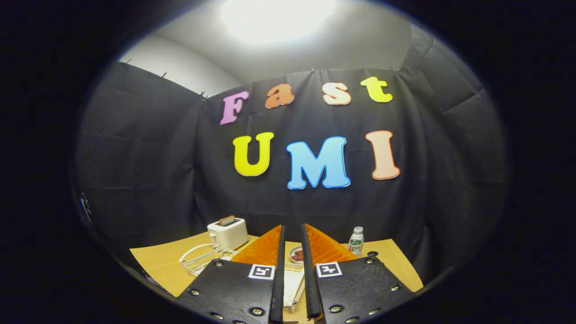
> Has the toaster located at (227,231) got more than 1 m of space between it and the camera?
nope
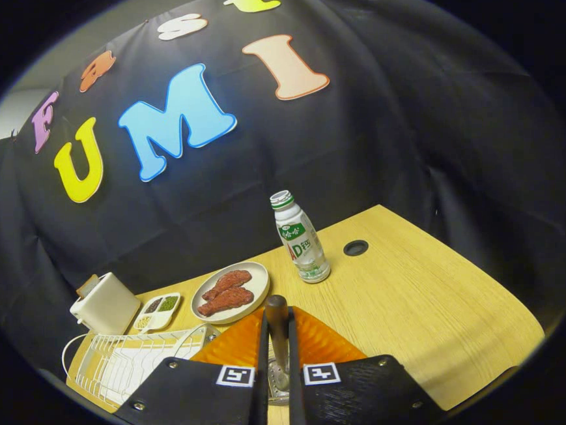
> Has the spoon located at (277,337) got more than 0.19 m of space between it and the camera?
nope
